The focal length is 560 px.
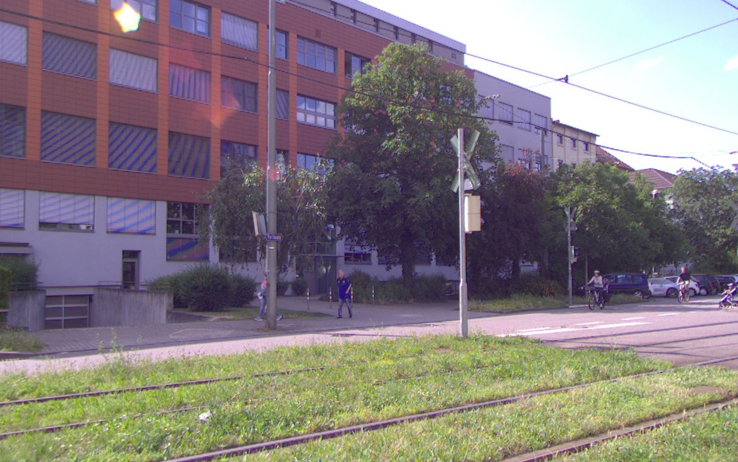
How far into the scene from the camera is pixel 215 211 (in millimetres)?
19147

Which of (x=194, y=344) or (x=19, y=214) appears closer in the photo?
(x=194, y=344)

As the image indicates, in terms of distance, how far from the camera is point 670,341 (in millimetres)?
11175

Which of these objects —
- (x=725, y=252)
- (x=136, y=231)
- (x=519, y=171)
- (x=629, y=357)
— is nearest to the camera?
(x=629, y=357)

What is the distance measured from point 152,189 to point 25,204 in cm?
703

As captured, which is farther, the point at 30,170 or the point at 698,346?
the point at 30,170

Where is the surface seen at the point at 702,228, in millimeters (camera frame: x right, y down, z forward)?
(35549, -228, 62179)

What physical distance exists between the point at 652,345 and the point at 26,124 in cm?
3060

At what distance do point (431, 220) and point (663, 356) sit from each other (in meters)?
20.5

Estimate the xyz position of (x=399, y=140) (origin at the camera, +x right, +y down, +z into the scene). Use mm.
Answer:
(1448, -4179, 27143)

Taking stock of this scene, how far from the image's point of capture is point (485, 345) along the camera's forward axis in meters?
10.4

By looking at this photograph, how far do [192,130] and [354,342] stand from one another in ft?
92.9

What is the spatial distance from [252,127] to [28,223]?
50.7 feet

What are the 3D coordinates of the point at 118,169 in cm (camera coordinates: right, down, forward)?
(-1468, -345, 3200)

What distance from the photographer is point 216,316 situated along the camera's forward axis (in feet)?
59.3

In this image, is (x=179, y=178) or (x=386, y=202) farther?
(x=179, y=178)

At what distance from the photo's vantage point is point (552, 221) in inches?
1355

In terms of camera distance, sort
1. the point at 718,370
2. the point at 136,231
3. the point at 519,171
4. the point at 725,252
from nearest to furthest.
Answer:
the point at 718,370 < the point at 136,231 < the point at 519,171 < the point at 725,252

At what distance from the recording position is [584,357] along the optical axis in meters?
8.66

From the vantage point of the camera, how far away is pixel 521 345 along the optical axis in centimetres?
1044

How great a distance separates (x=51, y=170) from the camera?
29579 mm

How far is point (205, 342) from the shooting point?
12259 mm

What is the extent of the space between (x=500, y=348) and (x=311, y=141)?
33615 millimetres
